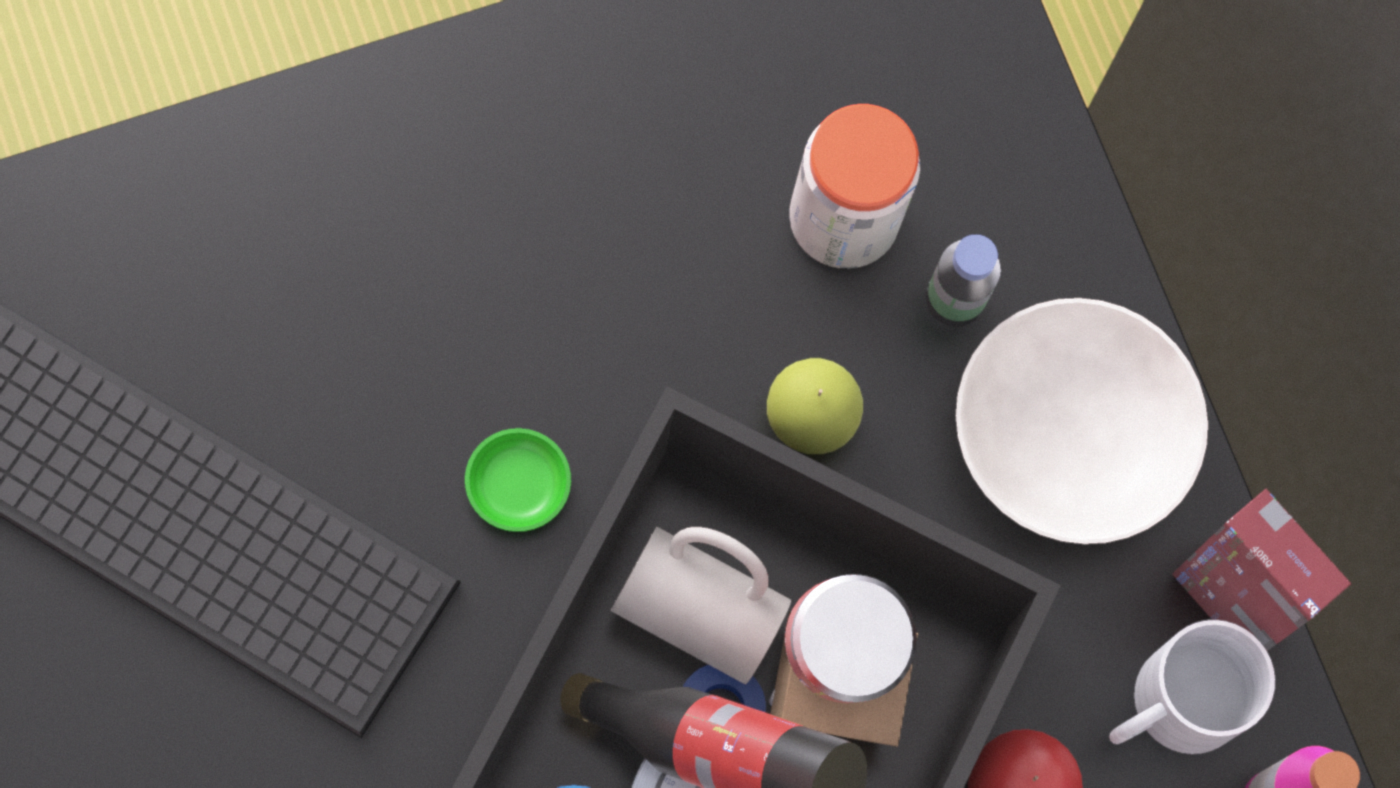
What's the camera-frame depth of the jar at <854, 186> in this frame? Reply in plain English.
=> Looks like 2.01m.
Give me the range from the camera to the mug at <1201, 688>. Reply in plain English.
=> About 2.07m from the camera.
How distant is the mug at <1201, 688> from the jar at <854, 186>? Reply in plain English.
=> I'd say 0.44m.
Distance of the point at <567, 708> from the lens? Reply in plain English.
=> Estimated at 1.99m.
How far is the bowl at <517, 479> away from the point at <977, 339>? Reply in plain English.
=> Approximately 0.35m.
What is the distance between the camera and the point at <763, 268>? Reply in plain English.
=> Roughly 2.14m from the viewpoint.
